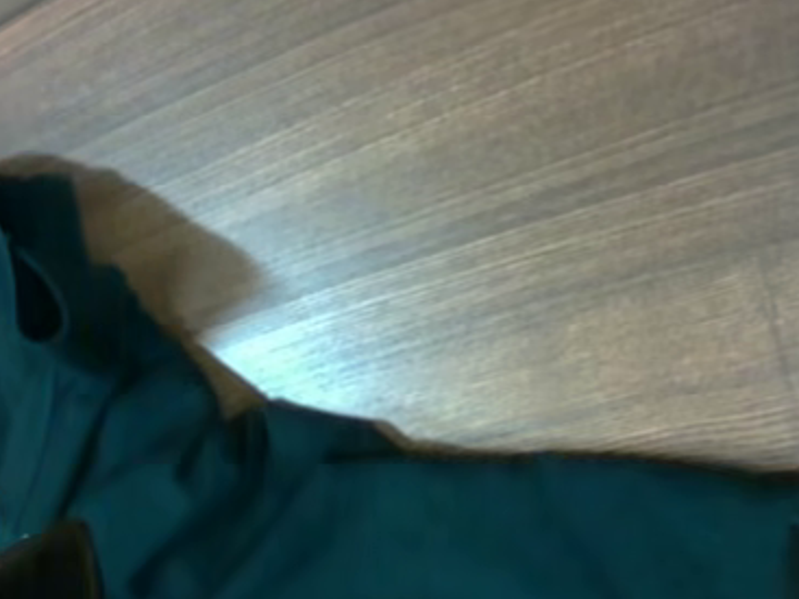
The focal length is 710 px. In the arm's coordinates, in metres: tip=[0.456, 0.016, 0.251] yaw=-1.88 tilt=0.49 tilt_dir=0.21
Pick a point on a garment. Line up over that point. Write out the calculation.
Garment: pixel (325, 560)
Where the gripper would land: (592, 365)
Offset right in the image ≈ -0.140 m
Offset up in the image ≈ -0.109 m
Image right, in the arm's axes = (cos(yaw), sin(yaw)) = (cos(-1.88), sin(-1.88)) = (-0.304, -0.953)
Image up, in the arm's axes = (-sin(yaw), cos(yaw)) = (0.953, -0.304)
Move = offset right × image right + offset up × image up = -0.140 × (-0.304, -0.953) + (-0.109) × (0.953, -0.304) = (-0.061, 0.167) m
New position = tip + move = (0.456, 0.016) + (-0.061, 0.167) = (0.395, 0.183) m
Length of the move = √((-0.061)² + 0.167²) = 0.178 m
Lined up before the move (within 0.02 m)? 0.178 ≥ 0.02, so no
